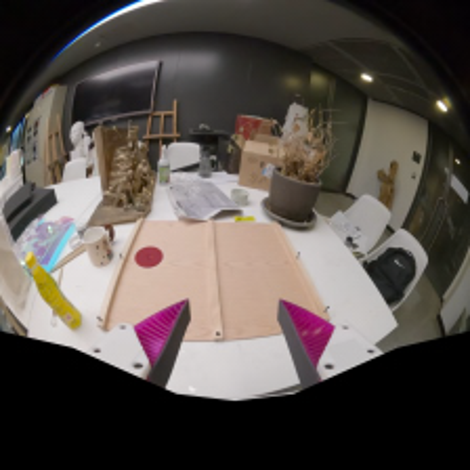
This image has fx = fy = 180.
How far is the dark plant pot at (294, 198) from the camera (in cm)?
76.2
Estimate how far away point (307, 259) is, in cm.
61.0
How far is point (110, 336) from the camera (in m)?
0.08
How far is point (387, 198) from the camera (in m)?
2.43
